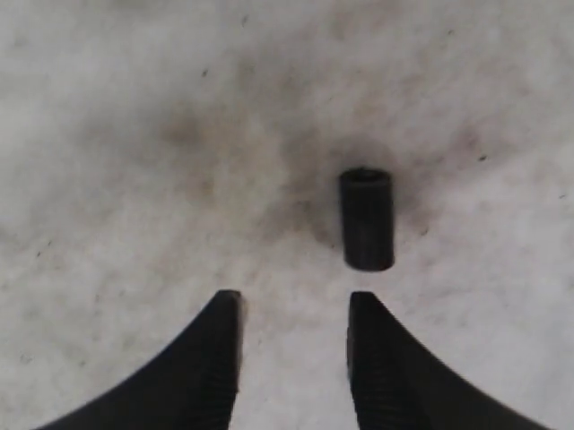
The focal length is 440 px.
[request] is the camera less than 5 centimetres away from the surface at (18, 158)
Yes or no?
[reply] no
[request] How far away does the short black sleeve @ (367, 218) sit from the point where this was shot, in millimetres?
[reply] Estimated at 146 millimetres.
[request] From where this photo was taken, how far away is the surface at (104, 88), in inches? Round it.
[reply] 5 inches or so.
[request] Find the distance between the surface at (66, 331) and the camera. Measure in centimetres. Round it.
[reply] The surface at (66, 331) sits about 15 centimetres away.
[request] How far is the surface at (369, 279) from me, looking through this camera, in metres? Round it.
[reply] That's 0.17 metres.
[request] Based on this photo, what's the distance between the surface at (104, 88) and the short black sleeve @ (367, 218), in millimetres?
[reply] My estimate is 89 millimetres.
